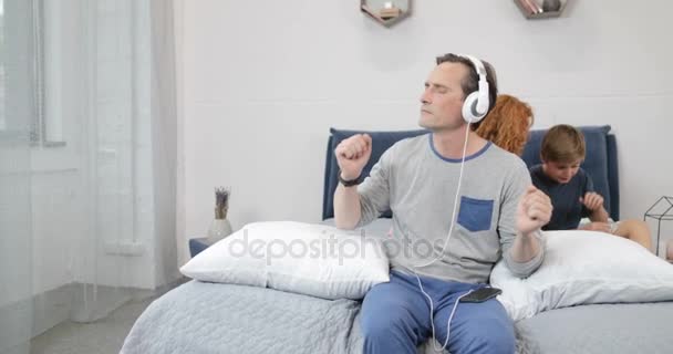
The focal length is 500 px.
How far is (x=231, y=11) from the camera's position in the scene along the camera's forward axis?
2.80 meters

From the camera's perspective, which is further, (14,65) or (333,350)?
(14,65)

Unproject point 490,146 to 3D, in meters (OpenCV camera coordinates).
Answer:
(0.44, -0.09, 1.44)

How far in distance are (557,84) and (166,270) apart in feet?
7.38

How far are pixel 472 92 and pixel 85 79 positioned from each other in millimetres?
1618

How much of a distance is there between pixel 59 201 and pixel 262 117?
1.13m

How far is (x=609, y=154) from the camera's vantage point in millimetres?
2389

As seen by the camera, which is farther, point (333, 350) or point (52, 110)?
point (52, 110)

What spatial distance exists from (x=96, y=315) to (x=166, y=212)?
68 centimetres

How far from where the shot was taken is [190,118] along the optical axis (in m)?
2.90

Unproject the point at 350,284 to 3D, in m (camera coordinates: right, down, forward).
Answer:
(0.04, 0.29, 1.35)

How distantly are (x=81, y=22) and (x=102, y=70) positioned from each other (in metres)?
0.22

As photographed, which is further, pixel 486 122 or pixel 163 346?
pixel 486 122

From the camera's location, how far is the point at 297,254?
4.75 ft

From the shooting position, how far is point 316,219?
2787 millimetres

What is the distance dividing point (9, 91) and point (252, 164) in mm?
1297

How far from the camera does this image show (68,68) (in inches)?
80.7

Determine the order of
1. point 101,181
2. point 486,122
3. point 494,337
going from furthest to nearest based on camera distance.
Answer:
point 101,181 → point 486,122 → point 494,337

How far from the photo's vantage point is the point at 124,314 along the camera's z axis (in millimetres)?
2371

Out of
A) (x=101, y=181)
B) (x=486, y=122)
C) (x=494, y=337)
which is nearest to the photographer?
(x=494, y=337)

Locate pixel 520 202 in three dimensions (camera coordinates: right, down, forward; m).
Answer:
(0.44, 0.06, 1.22)

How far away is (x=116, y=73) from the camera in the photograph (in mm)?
2320

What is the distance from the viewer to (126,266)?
98.5 inches
